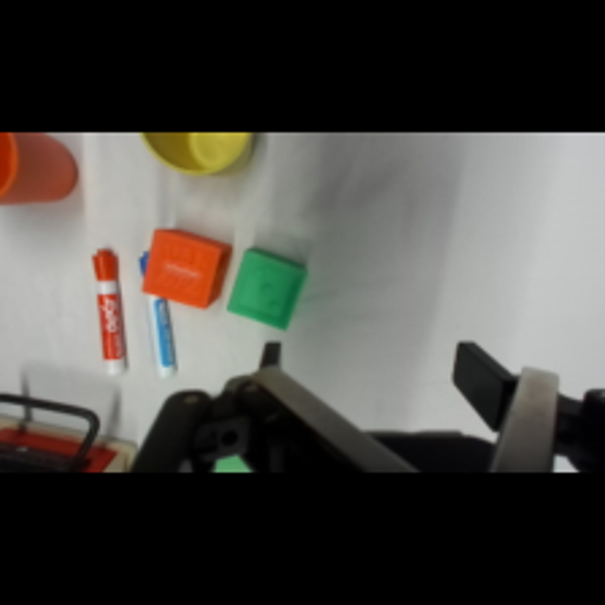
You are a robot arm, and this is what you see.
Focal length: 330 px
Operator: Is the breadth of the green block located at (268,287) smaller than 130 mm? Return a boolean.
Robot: True
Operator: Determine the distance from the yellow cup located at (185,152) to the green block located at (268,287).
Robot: 135 mm
